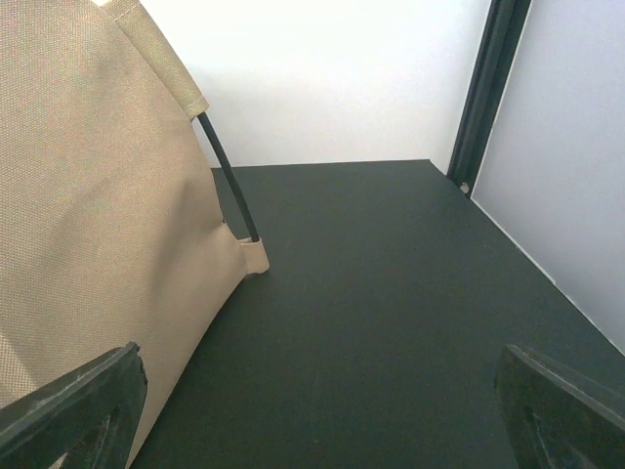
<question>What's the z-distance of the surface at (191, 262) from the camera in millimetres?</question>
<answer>approximately 237 mm</answer>
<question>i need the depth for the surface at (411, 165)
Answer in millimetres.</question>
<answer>approximately 514 mm</answer>
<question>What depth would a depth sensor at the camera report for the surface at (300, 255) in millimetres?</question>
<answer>approximately 347 mm</answer>
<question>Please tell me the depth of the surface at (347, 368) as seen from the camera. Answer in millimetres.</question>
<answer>approximately 250 mm</answer>
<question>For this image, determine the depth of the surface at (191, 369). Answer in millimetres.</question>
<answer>approximately 245 mm</answer>
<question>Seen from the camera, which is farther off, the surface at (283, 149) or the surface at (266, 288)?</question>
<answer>the surface at (283, 149)</answer>
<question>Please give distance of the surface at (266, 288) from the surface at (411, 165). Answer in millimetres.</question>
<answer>approximately 301 mm</answer>
